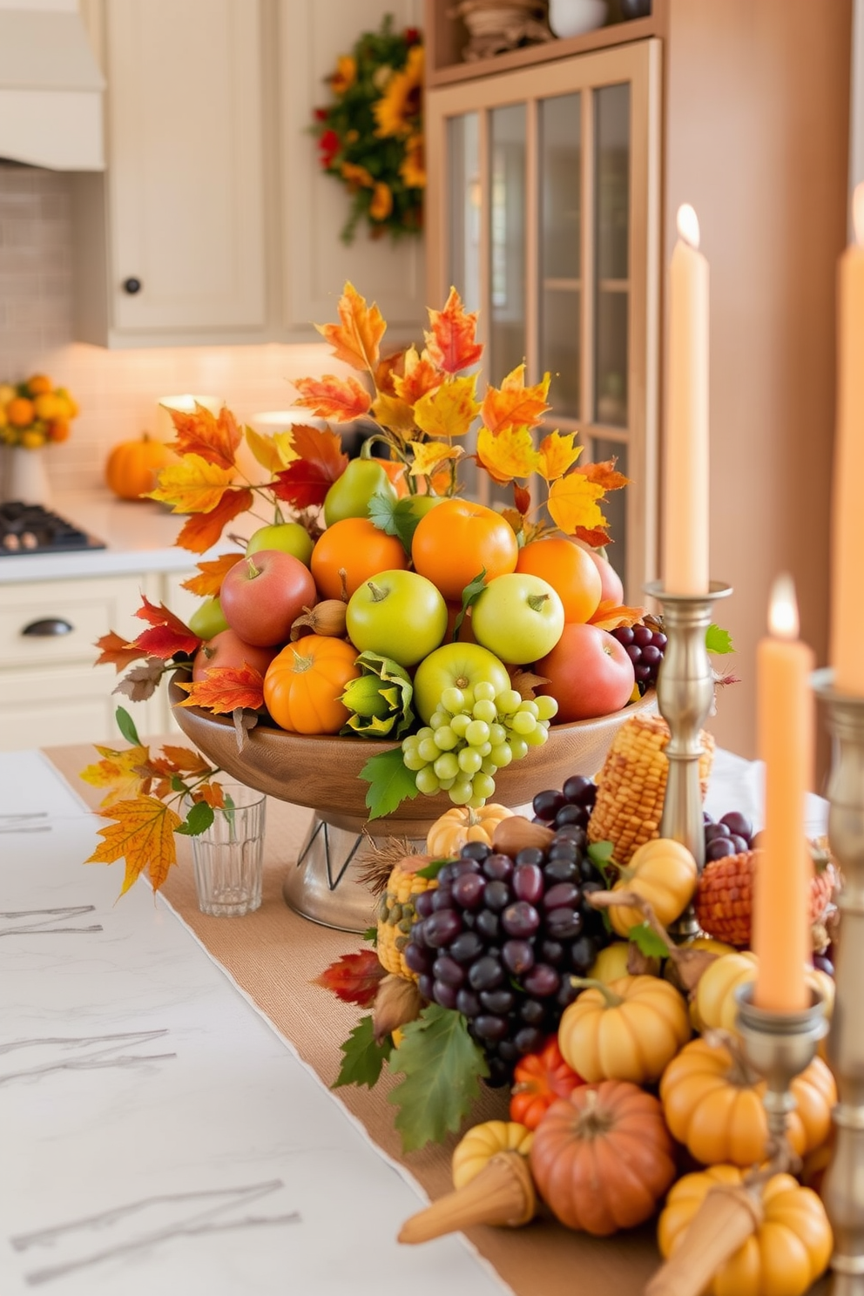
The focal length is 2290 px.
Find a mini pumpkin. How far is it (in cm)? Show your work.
Pixel: (603, 1157)
Endpoints: (584, 1230), (622, 1081)
Apparent span = sqrt((622 - 584)^2 + (1230 - 1081)^2) = 154 px
Real span: about 7.6 cm
Distance from the camera = focal length * real span / apparent span = 2290 * 7.6 / 154 = 113.0 cm
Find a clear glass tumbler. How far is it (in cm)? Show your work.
Pixel: (232, 854)
Endpoints: (220, 916), (241, 783)
Apparent span = sqrt((241 - 220)^2 + (916 - 783)^2) = 135 px
Real span: about 9.5 cm
Distance from the camera = focal length * real span / apparent span = 2290 * 9.5 / 135 = 161.1 cm
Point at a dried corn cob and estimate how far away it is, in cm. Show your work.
Pixel: (637, 784)
Endpoints: (614, 858), (664, 721)
Apparent span = sqrt((664 - 614)^2 + (858 - 721)^2) = 146 px
Real span: about 8.3 cm
Distance from the camera = focal length * real span / apparent span = 2290 * 8.3 / 146 = 130.2 cm
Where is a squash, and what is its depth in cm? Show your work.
Pixel: (737, 1106)
Endpoints: (659, 1096), (831, 1117)
Apparent span = sqrt((831 - 659)^2 + (1117 - 1096)^2) = 173 px
Real span: about 8.3 cm
Distance from the camera = focal length * real span / apparent span = 2290 * 8.3 / 173 = 109.9 cm
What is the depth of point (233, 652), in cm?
156.7
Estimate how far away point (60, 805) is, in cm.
190.7
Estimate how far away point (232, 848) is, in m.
1.60
